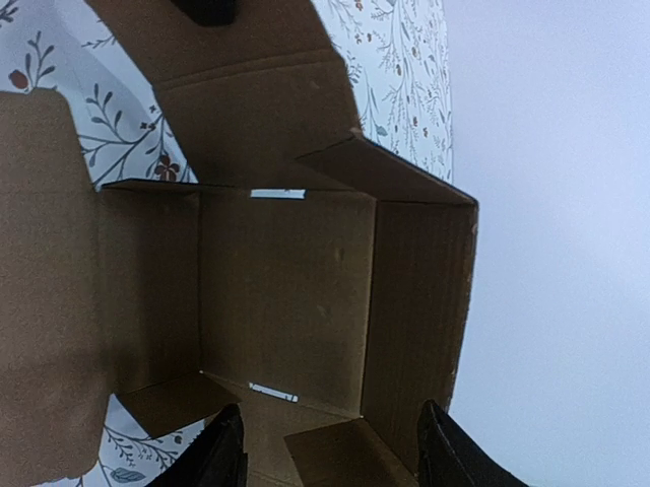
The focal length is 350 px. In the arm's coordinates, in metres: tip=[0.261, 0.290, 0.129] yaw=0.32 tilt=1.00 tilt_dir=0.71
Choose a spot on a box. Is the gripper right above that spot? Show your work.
Box: pixel (188, 299)
Where the gripper would land: (144, 333)
Error right in the image: about 0.030 m
Error up in the image: about 0.012 m
Image right, in the arm's axes = (cos(yaw), sin(yaw)) = (cos(0.32), sin(0.32)) = (0.949, 0.315)
Image up, in the arm's axes = (-sin(yaw), cos(yaw)) = (-0.315, 0.949)
Move = error right * image right + error up * image up = 0.030 * (0.949, 0.315) + 0.012 * (-0.315, 0.949) = (0.025, 0.021) m
Goal = tip + move = (0.261, 0.290) + (0.025, 0.021) = (0.286, 0.311) m
Distance to move = sqrt(0.025^2 + 0.021^2) = 0.033 m
Lined up (within 0.02 m)? 0.033 >= 0.02, so no
